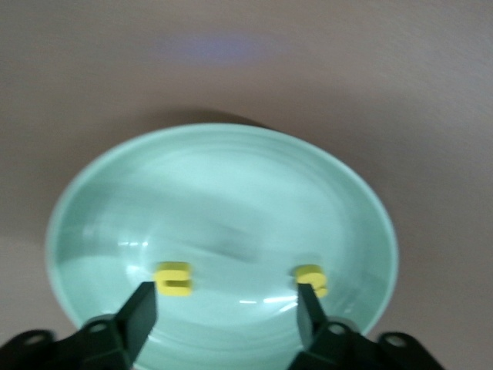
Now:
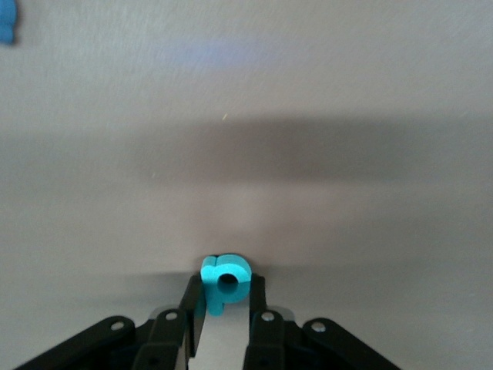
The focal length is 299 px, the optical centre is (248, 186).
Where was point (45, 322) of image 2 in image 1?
out of view
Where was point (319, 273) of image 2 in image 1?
out of view
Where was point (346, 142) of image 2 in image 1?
out of view
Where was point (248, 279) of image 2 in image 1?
on the gripper
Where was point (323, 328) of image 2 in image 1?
on the gripper
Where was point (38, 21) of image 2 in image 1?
out of view
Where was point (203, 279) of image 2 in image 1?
on the gripper
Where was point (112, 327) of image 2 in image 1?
on the gripper
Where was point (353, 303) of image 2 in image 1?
out of view
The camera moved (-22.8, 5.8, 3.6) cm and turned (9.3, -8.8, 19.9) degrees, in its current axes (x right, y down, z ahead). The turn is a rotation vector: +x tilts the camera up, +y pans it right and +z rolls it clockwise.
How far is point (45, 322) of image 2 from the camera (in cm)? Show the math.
Same point in image 1: out of view, so can't triangulate
Depth ≈ 17.0 cm
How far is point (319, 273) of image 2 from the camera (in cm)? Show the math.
Same point in image 1: out of view, so can't triangulate
Depth ≈ 16.1 cm
